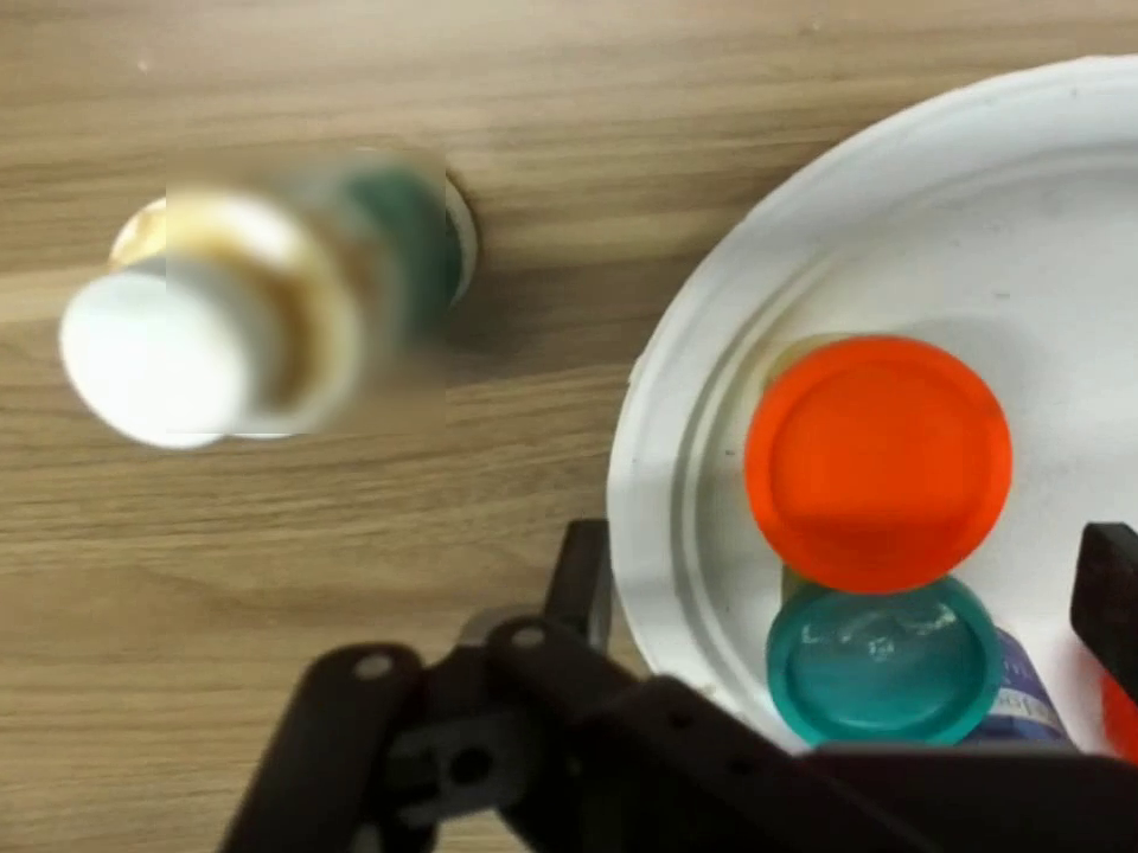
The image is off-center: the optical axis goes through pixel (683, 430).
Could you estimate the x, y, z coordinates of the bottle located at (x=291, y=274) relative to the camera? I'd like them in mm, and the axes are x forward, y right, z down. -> (132, -59, -24)
